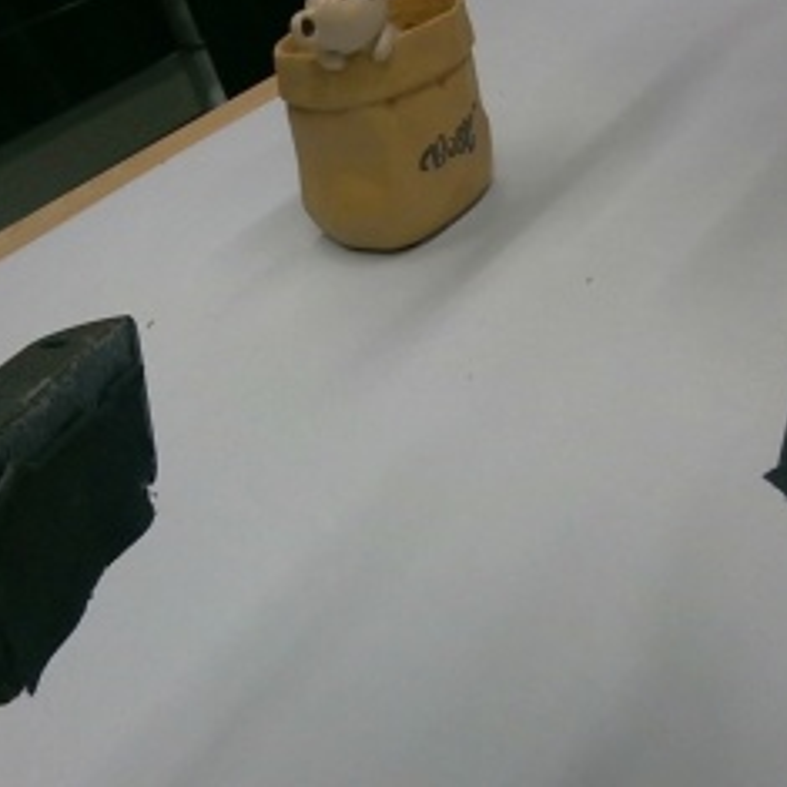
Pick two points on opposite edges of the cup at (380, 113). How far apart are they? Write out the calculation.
Physical size ≈ 7.5 cm
Opposite edges: (292, 129), (480, 96)
Apparent size = sqrt((480 - 292)^2 + (129 - 96)^2) = 191 px
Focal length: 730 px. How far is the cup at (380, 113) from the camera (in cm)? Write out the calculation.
Depth = focal length * physical size / apparent size = 730 * 7.5 / 191 = 28.7 cm
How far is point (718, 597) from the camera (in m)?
0.158
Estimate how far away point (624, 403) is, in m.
0.207
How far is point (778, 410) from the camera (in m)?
0.193
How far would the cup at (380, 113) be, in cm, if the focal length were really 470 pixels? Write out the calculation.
Depth = focal length * physical size / apparent size = 470 * 7.5 / 191 = 18.5 cm
